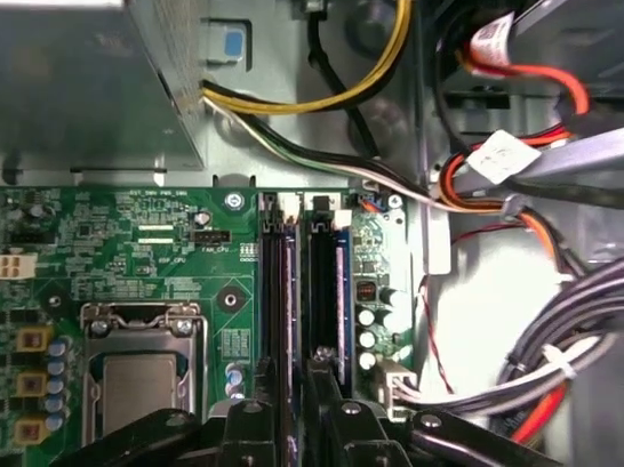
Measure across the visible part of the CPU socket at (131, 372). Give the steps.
Physical size ≈ 5.1 cm
Endpoints: (84, 373), (207, 371)
Size in pixels = √((207 - 84)² + (373 - 371)²) = 123 px
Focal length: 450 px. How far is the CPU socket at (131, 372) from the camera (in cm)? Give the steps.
Depth = focal length × physical size / size in pixels = 450 × 5.1 / 123 = 18.7 cm
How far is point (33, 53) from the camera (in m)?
0.077
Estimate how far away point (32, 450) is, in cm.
18.7
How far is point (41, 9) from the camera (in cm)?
6.3
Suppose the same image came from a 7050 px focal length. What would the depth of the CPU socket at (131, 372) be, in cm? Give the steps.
Depth = focal length × physical size / size in pixels = 7050 × 5.1 / 123 = 292.3 cm
